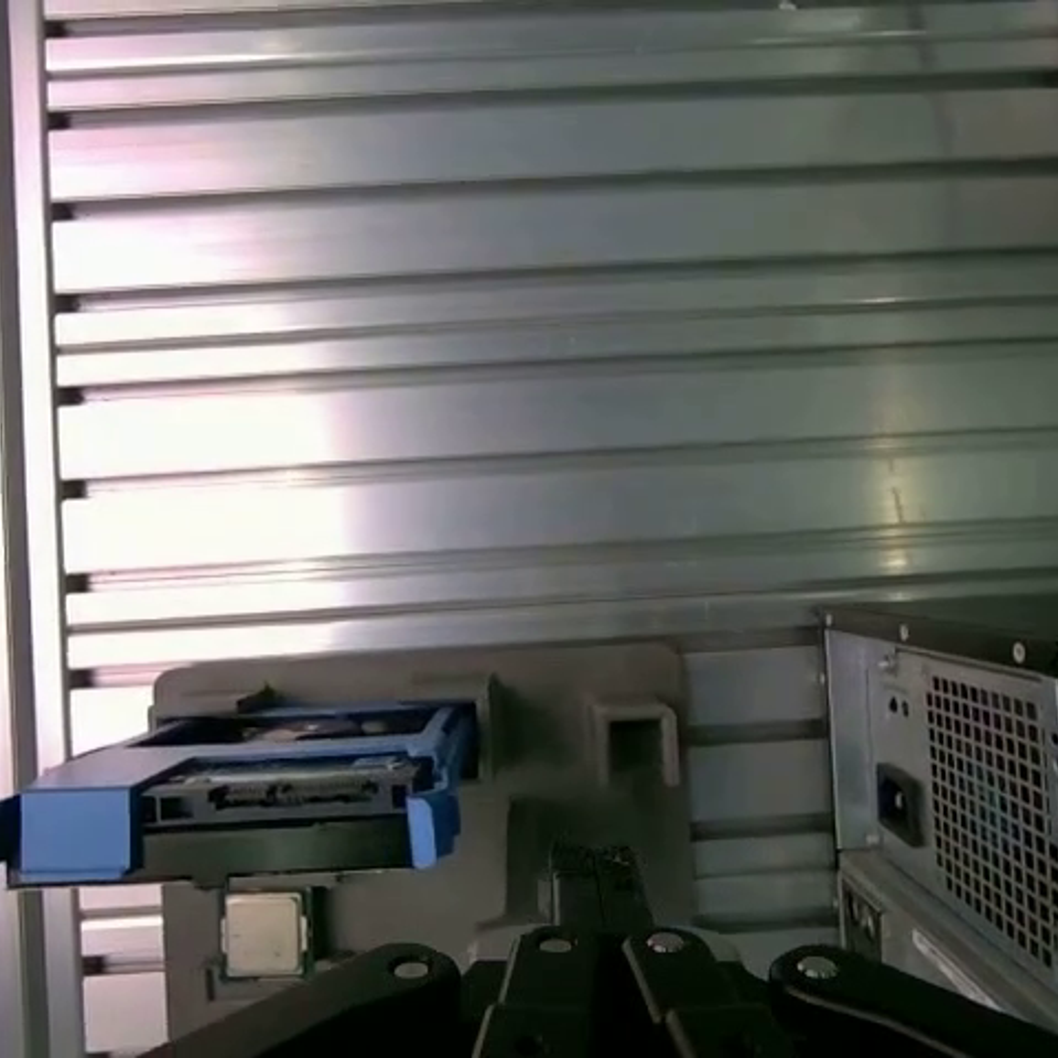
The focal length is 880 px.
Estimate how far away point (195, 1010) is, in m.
0.348
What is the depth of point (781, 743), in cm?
36.8
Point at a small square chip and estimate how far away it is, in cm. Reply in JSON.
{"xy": [263, 933], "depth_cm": 34.1}
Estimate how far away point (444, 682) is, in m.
0.351
